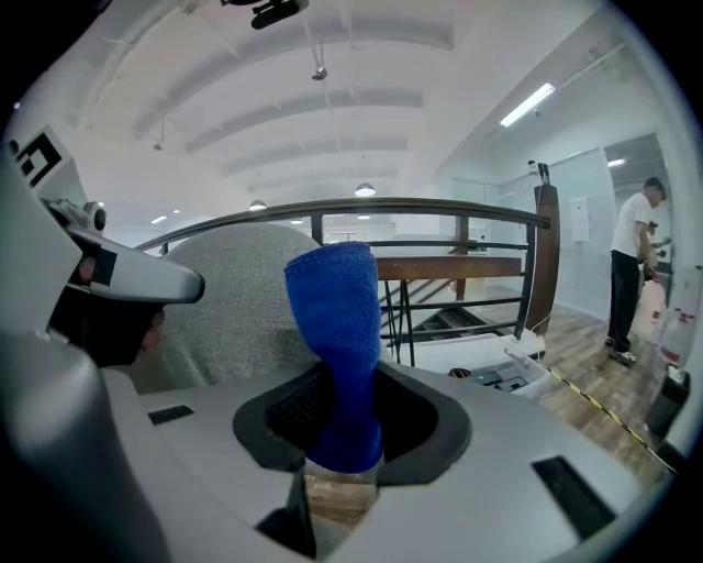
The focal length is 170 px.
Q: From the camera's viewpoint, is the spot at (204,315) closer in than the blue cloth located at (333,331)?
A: No
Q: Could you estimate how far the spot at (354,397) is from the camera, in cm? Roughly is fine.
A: ~9 centimeters
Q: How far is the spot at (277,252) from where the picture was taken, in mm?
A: ~163 millimeters
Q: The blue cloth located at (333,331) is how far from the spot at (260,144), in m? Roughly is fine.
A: ~5.12 meters
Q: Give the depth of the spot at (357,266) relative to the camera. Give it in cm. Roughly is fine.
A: ~9 centimeters
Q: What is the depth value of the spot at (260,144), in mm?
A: ~3119 millimeters
